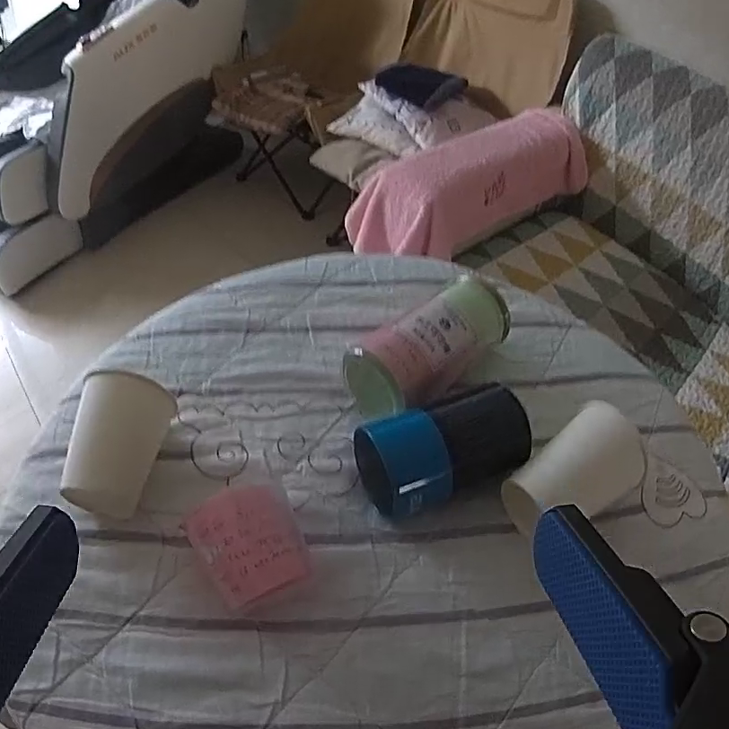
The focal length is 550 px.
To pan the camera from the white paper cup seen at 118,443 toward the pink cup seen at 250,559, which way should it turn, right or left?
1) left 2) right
2) right
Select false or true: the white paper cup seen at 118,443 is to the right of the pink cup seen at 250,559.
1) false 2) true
1) false
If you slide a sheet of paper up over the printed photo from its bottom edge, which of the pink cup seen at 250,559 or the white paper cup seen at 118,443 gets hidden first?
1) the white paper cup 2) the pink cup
2) the pink cup
